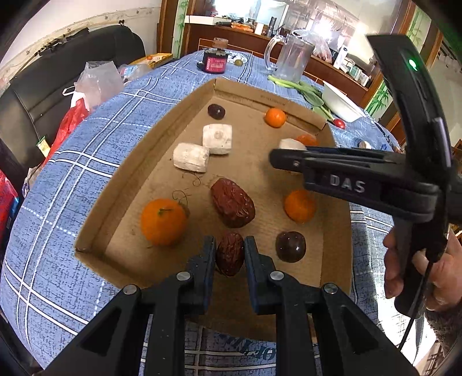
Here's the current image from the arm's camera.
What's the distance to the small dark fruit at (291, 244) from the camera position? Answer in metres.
0.133
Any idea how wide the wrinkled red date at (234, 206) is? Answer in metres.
0.027
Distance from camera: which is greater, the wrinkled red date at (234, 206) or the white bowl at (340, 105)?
white bowl
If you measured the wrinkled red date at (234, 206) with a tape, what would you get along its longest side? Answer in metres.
0.044
